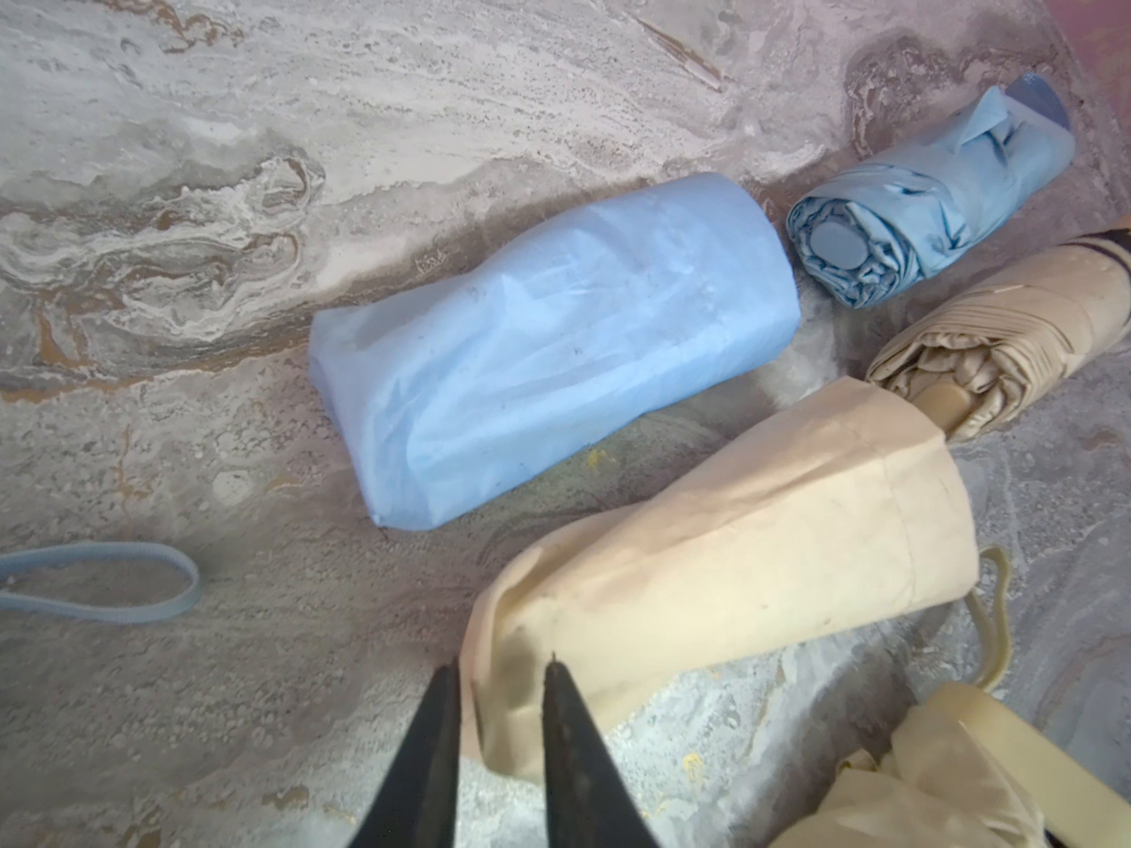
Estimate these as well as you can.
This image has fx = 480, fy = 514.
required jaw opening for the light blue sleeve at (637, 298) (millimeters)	60
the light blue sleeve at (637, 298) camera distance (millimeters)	143
